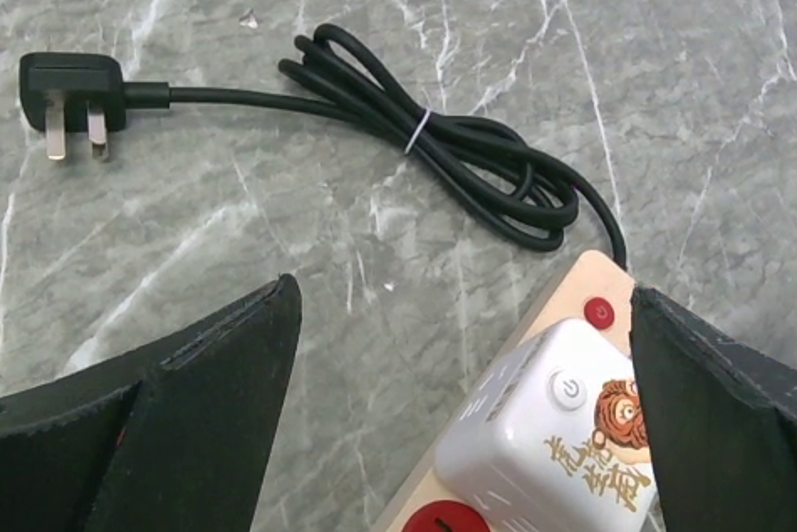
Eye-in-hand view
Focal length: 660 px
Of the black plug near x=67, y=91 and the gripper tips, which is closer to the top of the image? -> The black plug near x=67, y=91 is nearer the top of the image than the gripper tips.
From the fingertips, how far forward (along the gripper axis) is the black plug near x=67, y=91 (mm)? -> 114 millimetres from the fingertips.
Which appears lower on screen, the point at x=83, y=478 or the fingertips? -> The point at x=83, y=478 is lower in the photo.
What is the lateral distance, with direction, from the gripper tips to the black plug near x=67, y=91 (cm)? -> 15.8 centimetres to the left to line up with the black plug near x=67, y=91.
